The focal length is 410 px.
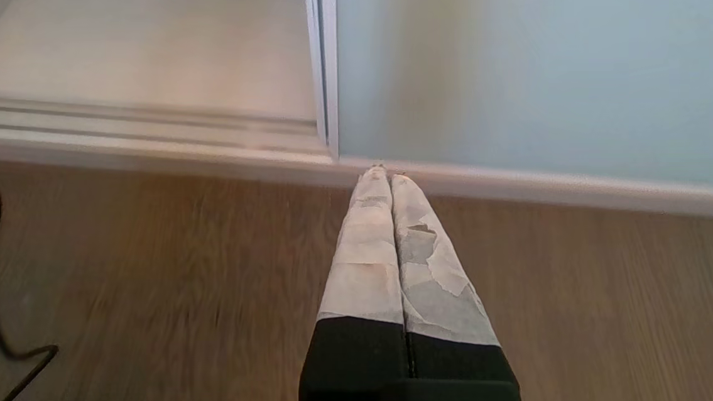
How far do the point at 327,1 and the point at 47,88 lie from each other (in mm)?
690

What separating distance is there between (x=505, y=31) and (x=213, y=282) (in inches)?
23.69

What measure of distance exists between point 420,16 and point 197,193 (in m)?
0.545

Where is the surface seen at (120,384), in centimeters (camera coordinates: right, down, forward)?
(-38.2, 29.8, 63.7)

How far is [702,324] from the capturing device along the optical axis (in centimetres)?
72.7

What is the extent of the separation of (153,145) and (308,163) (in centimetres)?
29.5

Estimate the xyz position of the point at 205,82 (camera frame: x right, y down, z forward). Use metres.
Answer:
(-0.309, -0.241, 0.820)

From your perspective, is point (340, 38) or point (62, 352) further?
point (62, 352)

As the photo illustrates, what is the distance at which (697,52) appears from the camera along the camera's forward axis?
48.7cm

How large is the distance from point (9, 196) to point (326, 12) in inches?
29.47

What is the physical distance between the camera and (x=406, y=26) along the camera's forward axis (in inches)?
18.80

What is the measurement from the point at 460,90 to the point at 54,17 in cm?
90.6

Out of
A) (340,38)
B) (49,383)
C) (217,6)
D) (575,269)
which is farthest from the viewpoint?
(217,6)

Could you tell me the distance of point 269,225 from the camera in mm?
771

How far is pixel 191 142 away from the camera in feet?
2.500

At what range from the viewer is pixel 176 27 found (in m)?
0.881

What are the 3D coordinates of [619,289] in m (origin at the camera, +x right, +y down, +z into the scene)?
(0.485, 0.164, 0.747)

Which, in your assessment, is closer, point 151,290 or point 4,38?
point 151,290

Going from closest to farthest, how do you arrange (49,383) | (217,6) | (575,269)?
(49,383)
(575,269)
(217,6)

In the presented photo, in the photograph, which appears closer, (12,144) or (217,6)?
(12,144)

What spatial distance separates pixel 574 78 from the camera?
0.535 m

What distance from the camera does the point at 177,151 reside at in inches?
29.65

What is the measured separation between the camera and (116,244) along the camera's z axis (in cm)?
73.9
